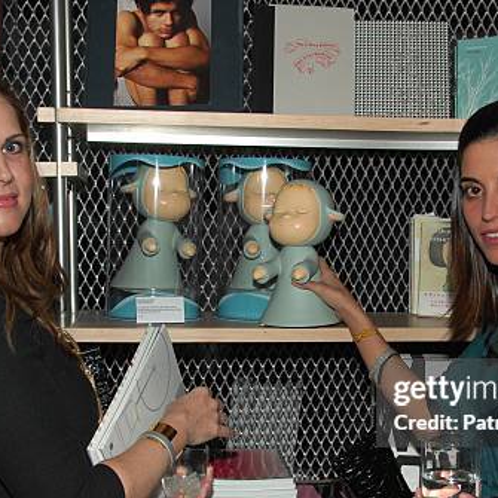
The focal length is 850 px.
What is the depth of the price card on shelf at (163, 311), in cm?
171.5
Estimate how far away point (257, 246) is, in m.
1.776
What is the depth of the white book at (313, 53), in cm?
178.3
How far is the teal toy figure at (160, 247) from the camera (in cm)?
174.9
